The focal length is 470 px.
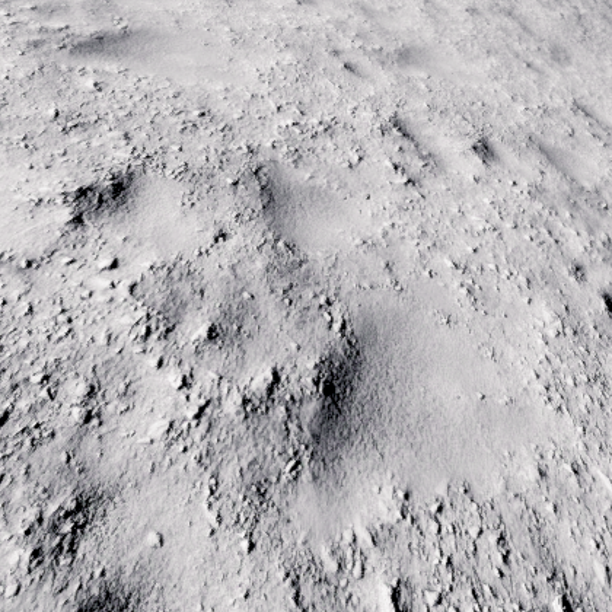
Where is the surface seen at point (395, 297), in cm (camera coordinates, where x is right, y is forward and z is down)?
(64, 327, -7)

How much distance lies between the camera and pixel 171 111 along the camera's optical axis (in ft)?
13.1

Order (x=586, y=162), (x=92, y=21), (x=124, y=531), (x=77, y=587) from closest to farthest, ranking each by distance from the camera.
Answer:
(x=77, y=587), (x=124, y=531), (x=92, y=21), (x=586, y=162)

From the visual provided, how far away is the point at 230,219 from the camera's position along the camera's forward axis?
3.31m

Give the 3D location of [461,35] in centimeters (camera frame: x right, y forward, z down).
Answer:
(284, 774, -496)

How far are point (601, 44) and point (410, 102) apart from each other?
769 cm

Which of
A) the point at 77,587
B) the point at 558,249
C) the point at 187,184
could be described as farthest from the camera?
the point at 558,249

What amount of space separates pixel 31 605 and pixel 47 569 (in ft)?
0.34

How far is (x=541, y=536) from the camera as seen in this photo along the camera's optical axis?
2430 millimetres

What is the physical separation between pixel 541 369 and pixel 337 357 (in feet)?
5.01

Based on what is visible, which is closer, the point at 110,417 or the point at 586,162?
the point at 110,417

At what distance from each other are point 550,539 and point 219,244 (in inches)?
99.2

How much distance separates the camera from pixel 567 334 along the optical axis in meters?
3.49

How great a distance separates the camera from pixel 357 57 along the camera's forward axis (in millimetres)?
5990

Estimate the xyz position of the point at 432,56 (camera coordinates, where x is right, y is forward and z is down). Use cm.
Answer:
(201, 684, -400)

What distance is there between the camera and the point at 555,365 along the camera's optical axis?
3254mm

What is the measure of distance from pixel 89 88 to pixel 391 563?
4.03m

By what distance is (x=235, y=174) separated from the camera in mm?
3659

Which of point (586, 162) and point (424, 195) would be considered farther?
point (586, 162)

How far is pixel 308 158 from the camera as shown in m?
4.13

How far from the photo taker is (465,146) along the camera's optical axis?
16.7 feet

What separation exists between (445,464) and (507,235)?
2.47 m

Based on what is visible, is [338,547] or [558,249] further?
[558,249]
